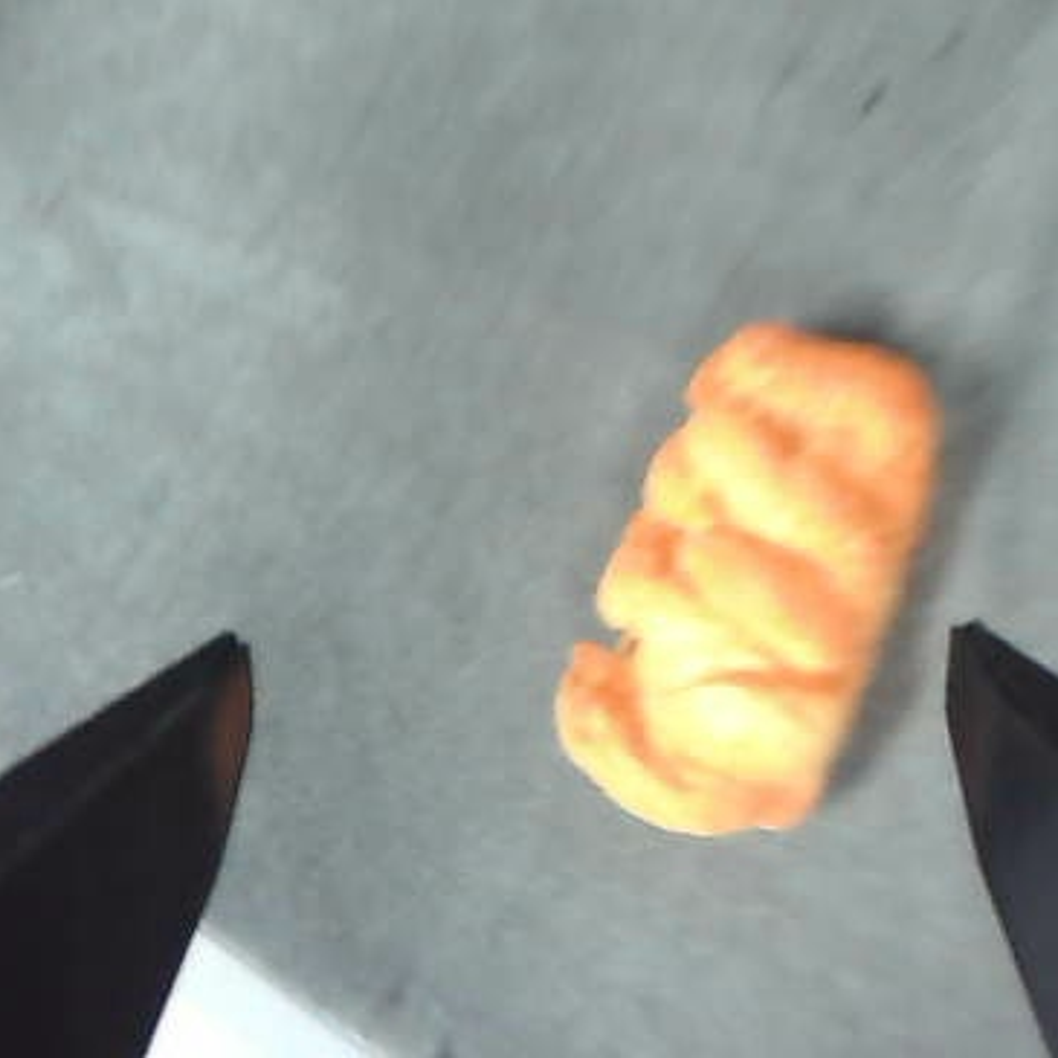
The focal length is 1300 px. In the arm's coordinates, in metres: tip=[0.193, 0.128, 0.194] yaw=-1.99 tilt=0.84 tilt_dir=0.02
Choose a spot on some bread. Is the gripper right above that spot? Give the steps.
Bread: pixel (755, 575)
Spot straight below the gripper: (960, 784)
Gap right in the image ~ -0.029 m
Gap up in the image ~ 0.038 m
Image right, in the arm's axes = (cos(yaw), sin(yaw)) = (cos(-1.99), sin(-1.99)) = (-0.407, -0.913)
Image up, in the arm's axes = (-sin(yaw), cos(yaw)) = (0.913, -0.407)
Move = gap right * image right + gap up * image up = -0.029 * (-0.407, -0.913) + 0.038 * (0.913, -0.407) = (0.046, 0.011) m
Goal = tip + move = (0.193, 0.128) + (0.046, 0.011) = (0.239, 0.139) m
Length of the move = sqrt(0.046**2 + 0.011**2) = 0.047 m
Lined up (within 0.02 m)? 0.047 >= 0.02, so no
